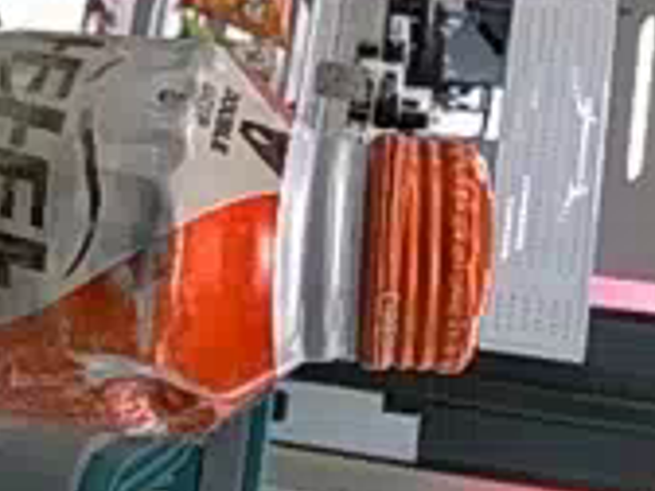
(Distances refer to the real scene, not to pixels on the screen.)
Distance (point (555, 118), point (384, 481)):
113 cm.
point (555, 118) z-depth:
159 cm.
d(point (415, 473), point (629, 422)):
89 cm.
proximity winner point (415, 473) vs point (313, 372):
Point (313, 372).
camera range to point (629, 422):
148 cm.
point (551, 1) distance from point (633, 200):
477 cm.
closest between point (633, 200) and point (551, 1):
Point (551, 1).
